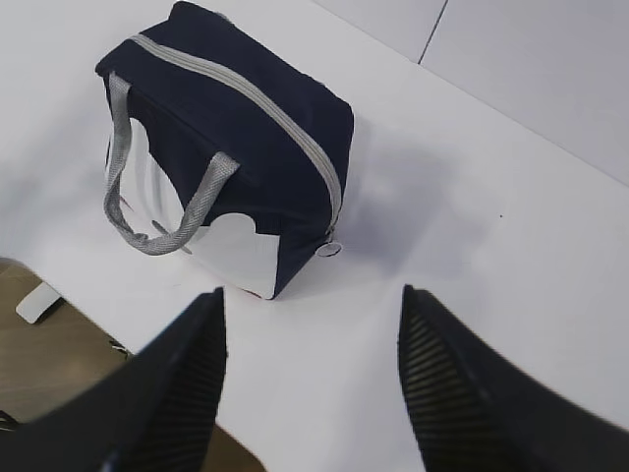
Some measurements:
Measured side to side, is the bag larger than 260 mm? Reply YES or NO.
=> NO
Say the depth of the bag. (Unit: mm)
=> around 351 mm
